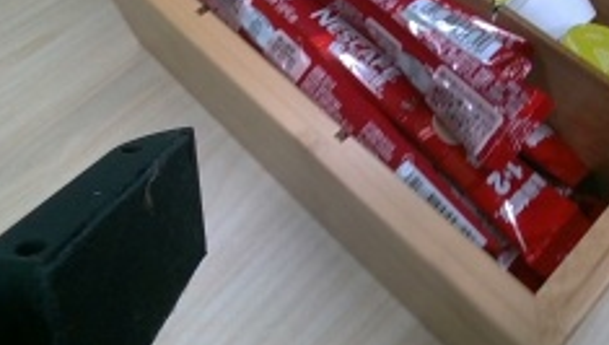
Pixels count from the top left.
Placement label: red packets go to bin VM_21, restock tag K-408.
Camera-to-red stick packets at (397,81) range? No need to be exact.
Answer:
18 cm.
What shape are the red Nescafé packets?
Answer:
They are long, narrow and flattened, like sticks.
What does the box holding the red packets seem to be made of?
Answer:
Light-coloured wood
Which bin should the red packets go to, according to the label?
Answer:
Bin VM_21
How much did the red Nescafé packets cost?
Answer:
The photo can't show what the packets cost.
